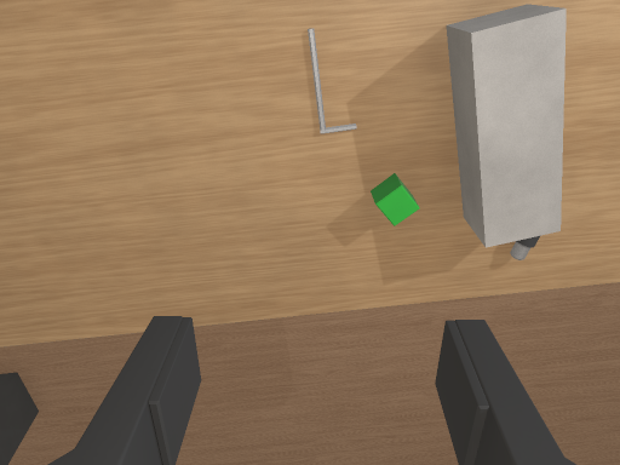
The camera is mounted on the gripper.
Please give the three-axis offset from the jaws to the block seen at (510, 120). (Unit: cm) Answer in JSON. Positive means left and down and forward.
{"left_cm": -11.2, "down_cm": -1.4, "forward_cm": 18.4}
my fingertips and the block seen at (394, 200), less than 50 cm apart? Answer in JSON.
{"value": true}
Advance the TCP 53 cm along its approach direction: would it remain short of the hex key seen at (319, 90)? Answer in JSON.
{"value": false}
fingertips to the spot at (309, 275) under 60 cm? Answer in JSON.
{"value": true}
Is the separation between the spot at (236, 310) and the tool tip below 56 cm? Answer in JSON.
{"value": true}
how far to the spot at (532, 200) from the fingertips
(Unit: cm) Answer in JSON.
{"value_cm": 23.5}
